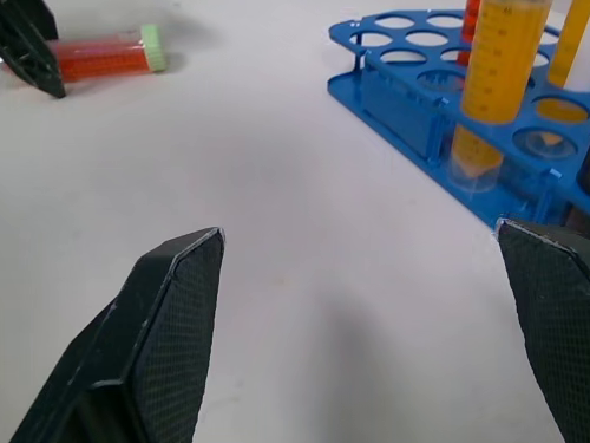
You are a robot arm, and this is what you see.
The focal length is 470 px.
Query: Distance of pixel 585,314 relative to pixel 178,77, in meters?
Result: ~0.346 m
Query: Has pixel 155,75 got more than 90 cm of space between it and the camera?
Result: No
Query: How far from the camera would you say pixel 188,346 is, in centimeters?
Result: Depth: 7.7 cm.
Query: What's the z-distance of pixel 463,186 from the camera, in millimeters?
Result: Close to 242 mm.
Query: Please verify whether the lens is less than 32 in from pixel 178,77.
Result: Yes
